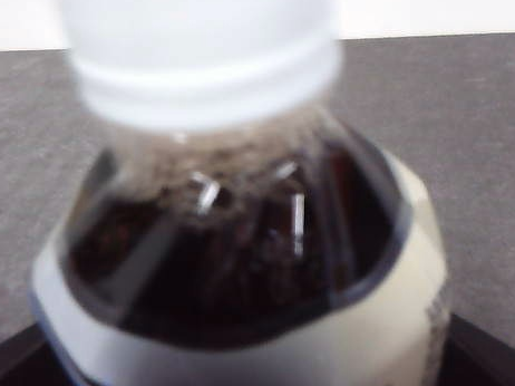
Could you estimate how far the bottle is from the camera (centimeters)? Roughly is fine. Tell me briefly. Its depth is about 7 centimeters.
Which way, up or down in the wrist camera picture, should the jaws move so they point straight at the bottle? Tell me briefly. Up, in its own frame.
